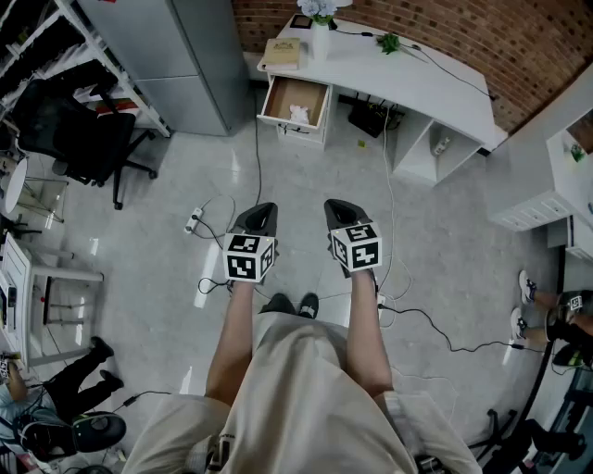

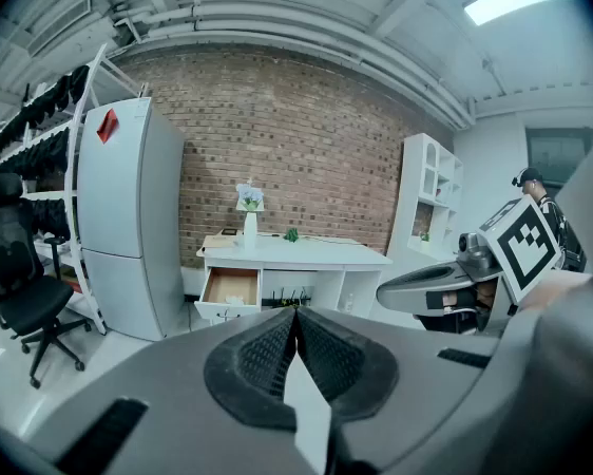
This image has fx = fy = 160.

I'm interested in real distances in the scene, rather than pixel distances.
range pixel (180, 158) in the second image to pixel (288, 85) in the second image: 1.140 meters.
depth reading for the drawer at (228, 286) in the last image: 0.894 meters.
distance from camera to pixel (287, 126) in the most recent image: 1.208 meters.
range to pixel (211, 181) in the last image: 1.179 meters.
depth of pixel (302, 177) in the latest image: 1.358 meters.
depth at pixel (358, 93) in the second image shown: 1.256 meters.
